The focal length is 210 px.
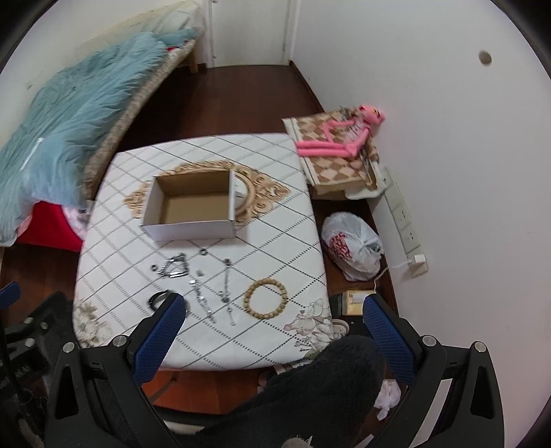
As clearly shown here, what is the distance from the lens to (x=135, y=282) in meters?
0.358

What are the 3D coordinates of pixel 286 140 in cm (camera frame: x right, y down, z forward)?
(3.5, -26.8, 56.4)

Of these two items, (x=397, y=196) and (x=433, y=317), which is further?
(x=397, y=196)

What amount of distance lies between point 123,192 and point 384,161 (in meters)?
0.930

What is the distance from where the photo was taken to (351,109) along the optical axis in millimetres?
879

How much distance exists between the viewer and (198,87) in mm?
1556

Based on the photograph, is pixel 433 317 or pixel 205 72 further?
pixel 205 72

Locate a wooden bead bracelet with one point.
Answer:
(264, 296)

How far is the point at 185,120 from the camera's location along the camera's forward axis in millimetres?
1284

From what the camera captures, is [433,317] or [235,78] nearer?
[433,317]

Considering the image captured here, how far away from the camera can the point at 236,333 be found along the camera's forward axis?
33.9 centimetres

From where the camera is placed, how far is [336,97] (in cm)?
105.9

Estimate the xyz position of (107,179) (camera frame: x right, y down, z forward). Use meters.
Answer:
(-0.488, -0.163, 0.469)

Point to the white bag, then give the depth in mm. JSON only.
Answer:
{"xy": [355, 242], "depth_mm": 737}

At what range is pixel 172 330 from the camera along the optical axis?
0.287 ft

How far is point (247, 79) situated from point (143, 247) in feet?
6.489

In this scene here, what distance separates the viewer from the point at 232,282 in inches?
14.95

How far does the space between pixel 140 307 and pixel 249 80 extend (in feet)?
6.828

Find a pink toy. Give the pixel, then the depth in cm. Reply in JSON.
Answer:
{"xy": [352, 150], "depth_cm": 74.1}

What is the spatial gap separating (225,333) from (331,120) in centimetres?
96.2
